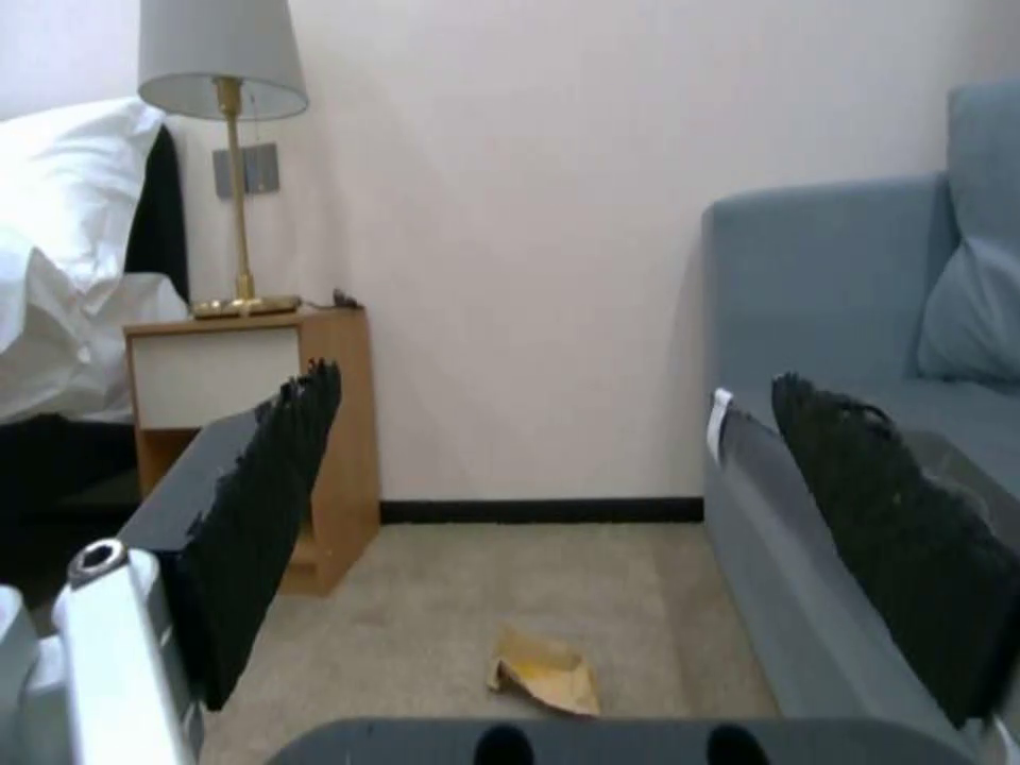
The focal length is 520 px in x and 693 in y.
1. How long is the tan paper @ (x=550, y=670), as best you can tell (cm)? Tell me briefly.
15.8 cm end to end.
